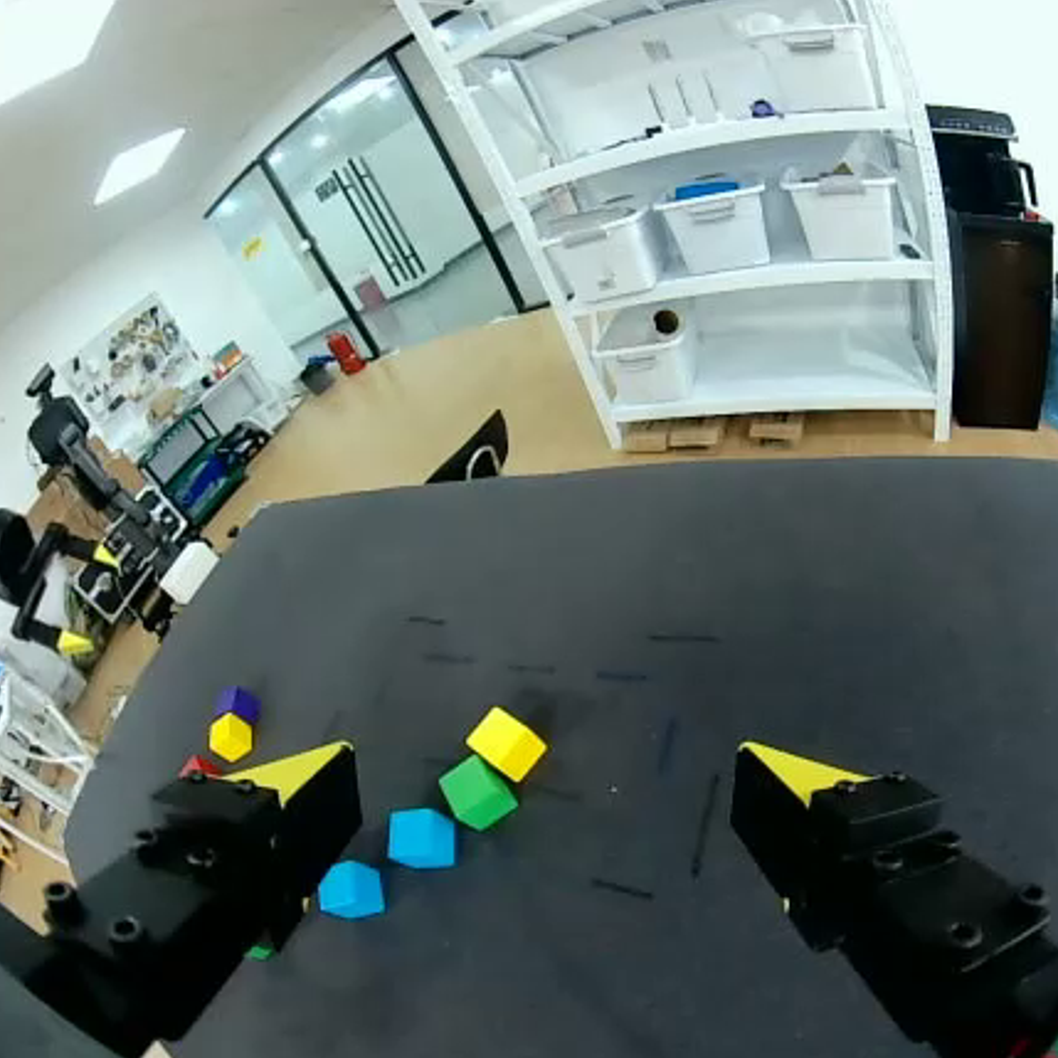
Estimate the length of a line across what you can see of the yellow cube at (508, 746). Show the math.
Actual size: about 4.2 cm
Opposite edges: (479, 722), (533, 766)
Apparent size = sqrt((533 - 479)^2 + (766 - 722)^2) = 70 px
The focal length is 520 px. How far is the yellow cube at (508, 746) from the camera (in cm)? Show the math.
Distance = focal length * actual size / apparent size = 520 * 4.2 / 70 = 31.2 cm
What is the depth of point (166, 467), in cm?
348.2
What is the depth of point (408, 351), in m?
4.067
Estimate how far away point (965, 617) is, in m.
0.248
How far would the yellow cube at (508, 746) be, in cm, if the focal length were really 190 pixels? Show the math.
Distance = focal length * actual size / apparent size = 190 * 4.2 / 70 = 11.4 cm
